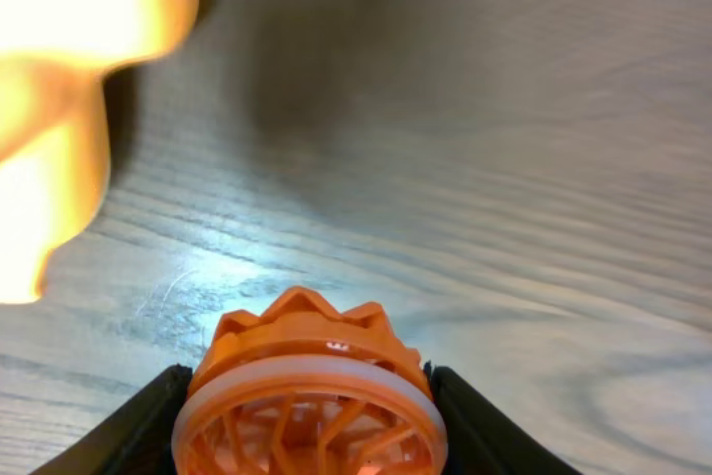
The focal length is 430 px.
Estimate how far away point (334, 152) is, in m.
0.177
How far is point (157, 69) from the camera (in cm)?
16.5
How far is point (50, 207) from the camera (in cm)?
13.0
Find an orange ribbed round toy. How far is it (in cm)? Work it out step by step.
Location: (310, 397)
Endpoints: (193, 381), (426, 381)
Apparent size = 426 - 193 = 233 px
Actual size ≈ 4.1 cm
Distance from the camera = focal length * actual size / apparent size = 430 * 4.1 / 233 = 7.6 cm
